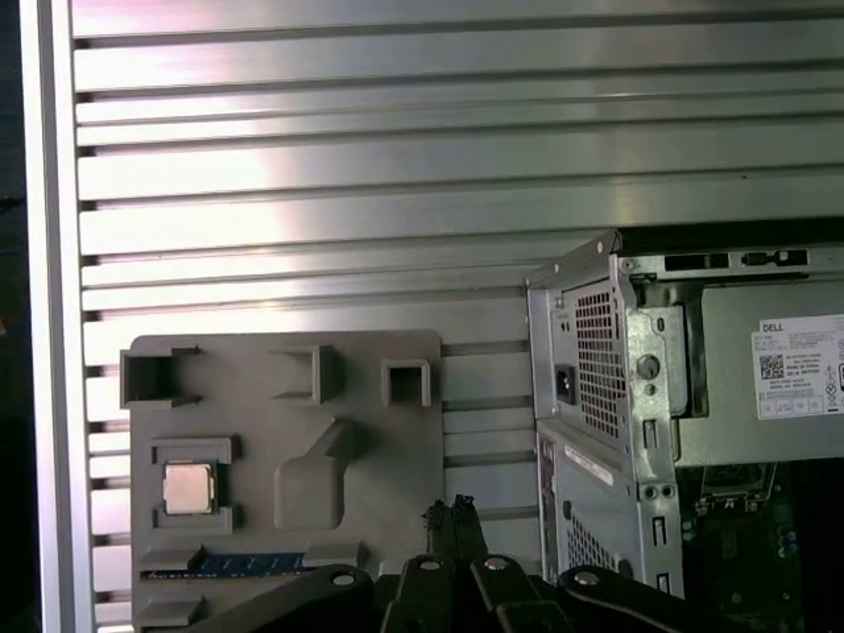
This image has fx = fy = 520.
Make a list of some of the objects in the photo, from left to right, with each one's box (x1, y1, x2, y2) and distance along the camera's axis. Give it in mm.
- blue RAM stick: [142, 553, 310, 580]; 345 mm
- CPU processor chip: [164, 463, 215, 514]; 349 mm

